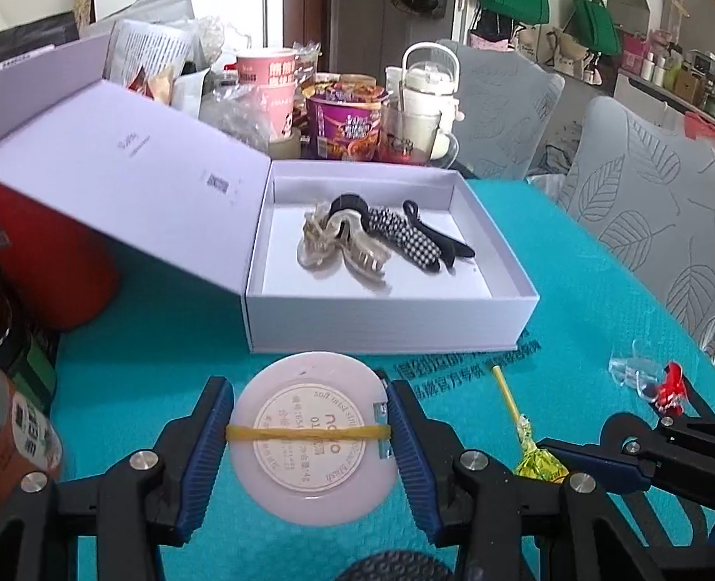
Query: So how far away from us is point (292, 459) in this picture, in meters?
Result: Close to 0.099 m.
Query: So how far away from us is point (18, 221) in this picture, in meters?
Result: Close to 0.188 m.
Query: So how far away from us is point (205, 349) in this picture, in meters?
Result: Close to 0.272 m.
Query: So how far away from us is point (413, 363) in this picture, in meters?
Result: Close to 0.286 m.
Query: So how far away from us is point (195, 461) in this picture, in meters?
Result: Close to 0.074 m.
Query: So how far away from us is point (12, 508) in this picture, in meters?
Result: Close to 0.044 m.
